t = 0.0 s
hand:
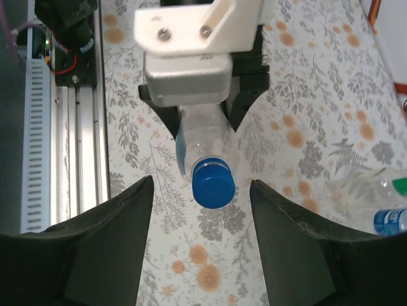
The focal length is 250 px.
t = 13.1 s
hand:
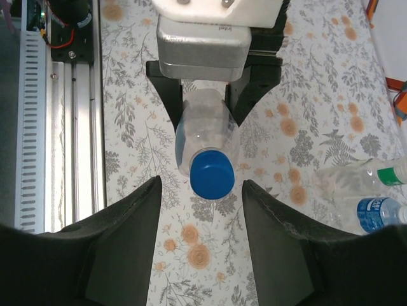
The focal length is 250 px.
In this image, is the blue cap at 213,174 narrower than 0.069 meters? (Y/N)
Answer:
Y.
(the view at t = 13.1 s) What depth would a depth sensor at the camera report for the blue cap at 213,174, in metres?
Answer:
Close to 0.164 meters.
